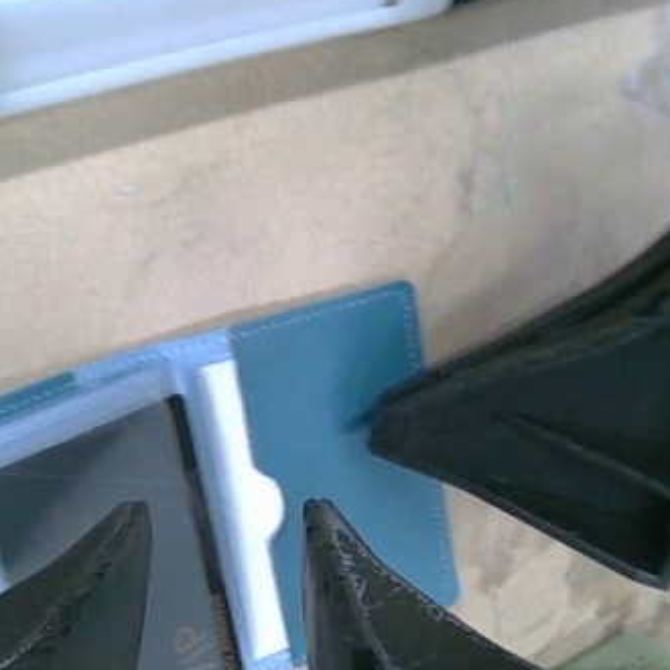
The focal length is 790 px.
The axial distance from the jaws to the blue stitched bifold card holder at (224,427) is 0.051 m.
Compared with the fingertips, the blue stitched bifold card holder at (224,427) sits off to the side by 0.003 m to the left.
